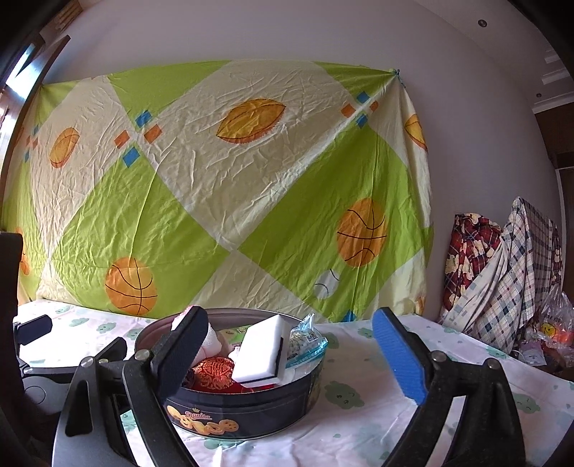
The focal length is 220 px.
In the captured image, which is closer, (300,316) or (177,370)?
(177,370)

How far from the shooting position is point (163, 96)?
37.8 centimetres

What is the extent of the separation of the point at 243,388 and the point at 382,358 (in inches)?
9.72

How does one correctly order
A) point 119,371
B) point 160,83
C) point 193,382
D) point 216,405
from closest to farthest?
point 119,371 < point 216,405 < point 193,382 < point 160,83

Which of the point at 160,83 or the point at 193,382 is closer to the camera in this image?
the point at 193,382

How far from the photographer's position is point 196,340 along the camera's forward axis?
0.309 feet

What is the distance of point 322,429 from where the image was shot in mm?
177

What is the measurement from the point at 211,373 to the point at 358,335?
0.319 meters

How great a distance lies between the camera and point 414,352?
0.070 metres

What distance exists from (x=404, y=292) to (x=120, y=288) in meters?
0.702

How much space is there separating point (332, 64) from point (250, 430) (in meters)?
0.781

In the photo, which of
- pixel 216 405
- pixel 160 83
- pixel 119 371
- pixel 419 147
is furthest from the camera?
pixel 419 147

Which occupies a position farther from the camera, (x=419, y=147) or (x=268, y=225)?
(x=419, y=147)

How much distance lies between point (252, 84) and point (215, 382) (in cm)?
59.1

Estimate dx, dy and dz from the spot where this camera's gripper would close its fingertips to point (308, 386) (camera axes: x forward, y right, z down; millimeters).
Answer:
(69, 19, 110)

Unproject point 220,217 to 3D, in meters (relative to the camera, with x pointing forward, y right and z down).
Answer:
(0.435, -0.142, -0.062)

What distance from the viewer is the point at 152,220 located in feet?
1.304

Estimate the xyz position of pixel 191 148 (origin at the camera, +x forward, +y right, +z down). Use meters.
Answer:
(0.405, -0.211, -0.212)

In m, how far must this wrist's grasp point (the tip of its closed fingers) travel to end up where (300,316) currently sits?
0.390

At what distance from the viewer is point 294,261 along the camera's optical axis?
0.494m

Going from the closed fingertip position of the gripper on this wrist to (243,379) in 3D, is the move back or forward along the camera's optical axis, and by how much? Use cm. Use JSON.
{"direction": "forward", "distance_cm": 8.0}

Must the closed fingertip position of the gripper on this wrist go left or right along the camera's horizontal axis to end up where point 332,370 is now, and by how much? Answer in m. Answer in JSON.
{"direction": "right", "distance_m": 0.067}

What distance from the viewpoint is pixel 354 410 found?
0.676ft

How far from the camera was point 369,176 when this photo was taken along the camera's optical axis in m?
0.503

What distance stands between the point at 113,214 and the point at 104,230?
44 millimetres

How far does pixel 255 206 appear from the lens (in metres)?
0.445

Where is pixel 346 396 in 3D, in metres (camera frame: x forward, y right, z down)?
(0.235, 0.075, 0.196)
